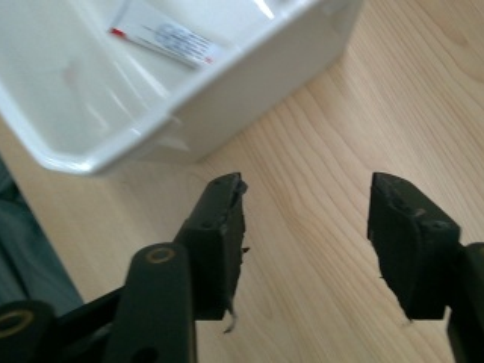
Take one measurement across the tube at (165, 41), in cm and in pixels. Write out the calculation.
True size ≈ 2.5 cm
Edges: (160, 52), (175, 22)
Size in the image = √((175 − 160)² + (52 − 22)²) = 34 px
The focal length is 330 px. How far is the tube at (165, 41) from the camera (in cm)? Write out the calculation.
Distance from the camera = focal length × true size / size in the image = 330 × 2.5 / 34 = 24.3 cm
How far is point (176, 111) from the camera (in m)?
0.141
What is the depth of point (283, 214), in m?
0.246
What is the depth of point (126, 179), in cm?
25.6
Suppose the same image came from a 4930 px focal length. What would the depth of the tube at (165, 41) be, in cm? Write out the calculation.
Distance from the camera = focal length × true size / size in the image = 4930 × 2.5 / 34 = 362.5 cm
